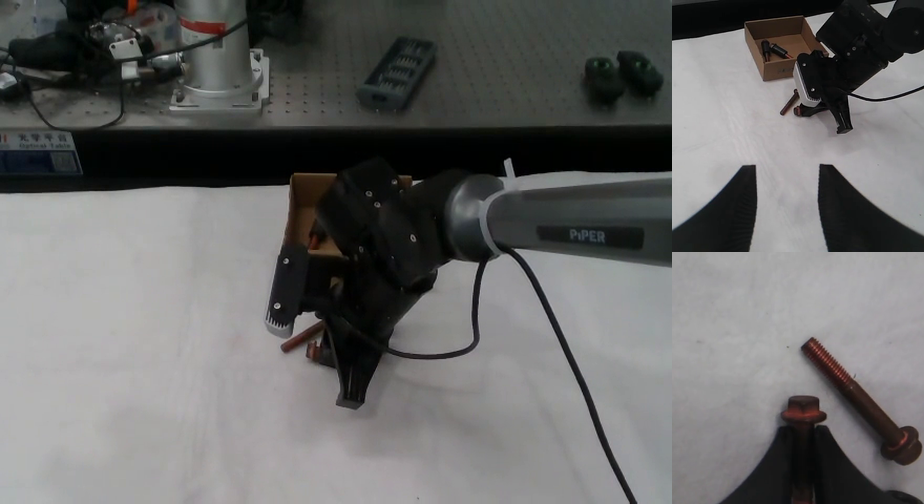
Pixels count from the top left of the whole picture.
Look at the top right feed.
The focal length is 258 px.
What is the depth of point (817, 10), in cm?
73.9
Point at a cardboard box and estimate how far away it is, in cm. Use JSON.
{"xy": [774, 70], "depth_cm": 52.4}
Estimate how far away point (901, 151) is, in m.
0.47
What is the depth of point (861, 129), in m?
0.49
